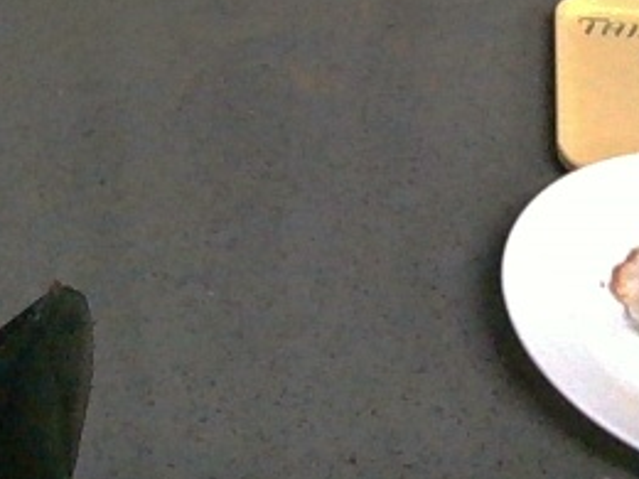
Of the plate @ (591,300) and the spot at pixel (207,185), which lies nearer to the camera?
the plate @ (591,300)
Of the spot at pixel (158,197) and the spot at pixel (70,374), which lies nearer to the camera?
the spot at pixel (70,374)
Of the spot at pixel (288,428) and the spot at pixel (92,190), which lies nearer to the camera?
the spot at pixel (288,428)
If I'm looking through this camera, how far away is the spot at pixel (318,146) in cm?
approximately 55.4 centimeters
Give me the range from the camera to the spot at pixel (3,160). In cm, please.
approximately 55.4 centimeters
